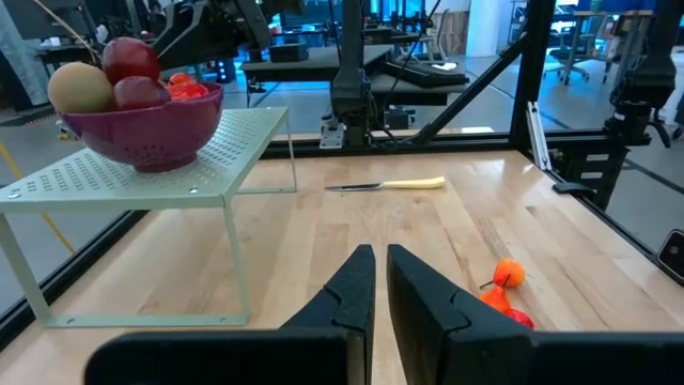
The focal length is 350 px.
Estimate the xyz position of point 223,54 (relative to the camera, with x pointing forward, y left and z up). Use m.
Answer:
(0.368, 0.129, 0.152)

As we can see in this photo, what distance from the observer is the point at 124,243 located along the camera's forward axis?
0.51 meters

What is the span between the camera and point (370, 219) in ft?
1.75

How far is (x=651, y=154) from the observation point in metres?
2.85

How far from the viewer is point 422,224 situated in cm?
51.7

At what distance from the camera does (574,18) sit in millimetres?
4155

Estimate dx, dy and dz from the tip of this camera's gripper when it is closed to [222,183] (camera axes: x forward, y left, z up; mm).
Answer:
(209, 122, 31)

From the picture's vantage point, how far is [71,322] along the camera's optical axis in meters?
0.37

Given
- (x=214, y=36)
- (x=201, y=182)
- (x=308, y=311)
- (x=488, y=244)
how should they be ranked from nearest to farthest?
(x=308, y=311)
(x=201, y=182)
(x=214, y=36)
(x=488, y=244)

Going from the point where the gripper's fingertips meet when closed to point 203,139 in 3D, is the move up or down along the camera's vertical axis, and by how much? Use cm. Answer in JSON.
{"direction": "up", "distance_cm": 7.6}

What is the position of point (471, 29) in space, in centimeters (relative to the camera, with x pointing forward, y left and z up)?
(483.6, -179.0, 234.3)

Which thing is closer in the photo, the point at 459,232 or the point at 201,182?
the point at 201,182

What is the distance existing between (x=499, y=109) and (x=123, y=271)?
3.48m

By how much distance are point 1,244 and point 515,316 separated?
0.49 meters

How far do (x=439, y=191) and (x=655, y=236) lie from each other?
2.00m

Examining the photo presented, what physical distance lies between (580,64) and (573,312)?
547.1cm

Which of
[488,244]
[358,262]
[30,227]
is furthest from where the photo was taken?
[30,227]

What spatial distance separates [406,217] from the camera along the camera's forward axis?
535mm

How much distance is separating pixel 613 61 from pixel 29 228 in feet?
19.17

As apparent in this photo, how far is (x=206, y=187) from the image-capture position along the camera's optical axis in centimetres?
31.0

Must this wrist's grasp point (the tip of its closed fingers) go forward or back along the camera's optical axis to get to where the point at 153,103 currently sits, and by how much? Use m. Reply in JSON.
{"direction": "forward", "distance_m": 0.188}

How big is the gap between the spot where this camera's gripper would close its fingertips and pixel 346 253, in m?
0.36

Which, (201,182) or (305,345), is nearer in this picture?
(305,345)

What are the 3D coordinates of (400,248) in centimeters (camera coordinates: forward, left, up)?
(10.2, -1.6, -1.6)

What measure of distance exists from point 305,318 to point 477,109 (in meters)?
3.58

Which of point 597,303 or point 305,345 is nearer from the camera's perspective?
point 305,345

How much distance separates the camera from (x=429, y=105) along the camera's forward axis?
44.33 inches
